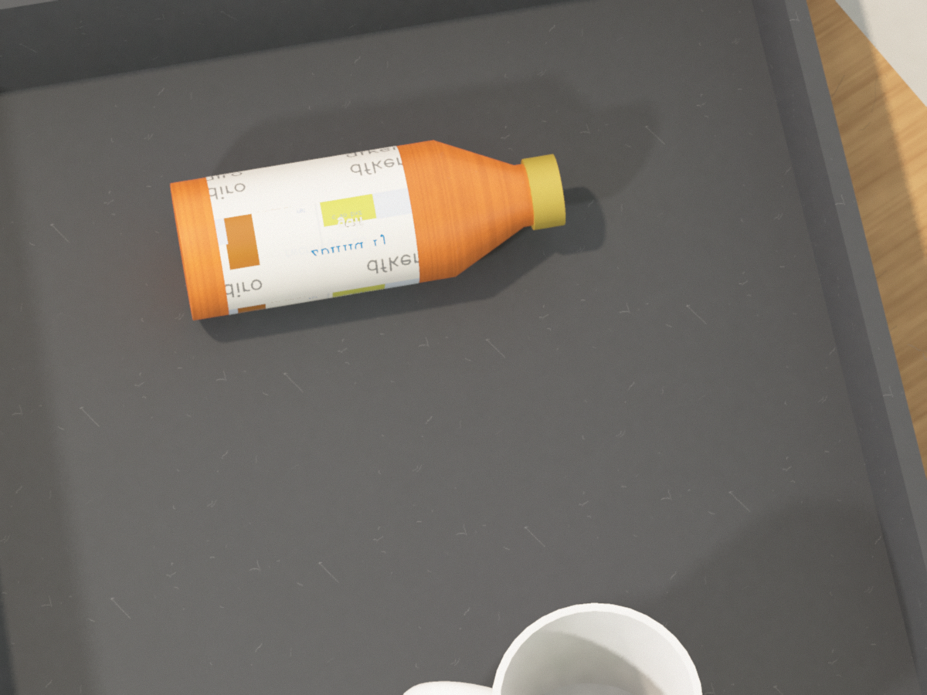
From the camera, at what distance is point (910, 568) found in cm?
158.0

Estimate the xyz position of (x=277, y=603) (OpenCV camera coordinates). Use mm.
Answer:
(-75, 104, 1616)

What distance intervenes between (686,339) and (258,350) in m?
0.18

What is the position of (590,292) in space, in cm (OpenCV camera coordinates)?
(5.3, -2.3, 167.3)

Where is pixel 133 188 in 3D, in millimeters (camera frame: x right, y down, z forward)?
(-140, -68, 1691)

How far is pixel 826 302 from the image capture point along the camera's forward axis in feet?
5.48

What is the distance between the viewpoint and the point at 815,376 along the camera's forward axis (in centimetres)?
165.8

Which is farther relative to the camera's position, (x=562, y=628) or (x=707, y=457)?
(x=707, y=457)

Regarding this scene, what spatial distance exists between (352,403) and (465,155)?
0.371 feet

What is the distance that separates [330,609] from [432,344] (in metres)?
0.12

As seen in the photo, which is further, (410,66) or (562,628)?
(410,66)

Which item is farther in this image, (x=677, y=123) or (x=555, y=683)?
(x=677, y=123)

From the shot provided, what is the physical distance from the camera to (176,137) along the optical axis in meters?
1.70

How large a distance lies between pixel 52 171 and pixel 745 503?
0.33m

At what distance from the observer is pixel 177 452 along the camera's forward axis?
1643 millimetres

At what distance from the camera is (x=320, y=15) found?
169.9cm

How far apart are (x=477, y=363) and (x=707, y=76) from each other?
167 mm

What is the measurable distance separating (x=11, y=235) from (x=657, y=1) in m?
0.30

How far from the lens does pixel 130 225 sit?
1684 millimetres

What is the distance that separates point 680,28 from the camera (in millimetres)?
1724

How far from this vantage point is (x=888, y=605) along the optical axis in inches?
63.67
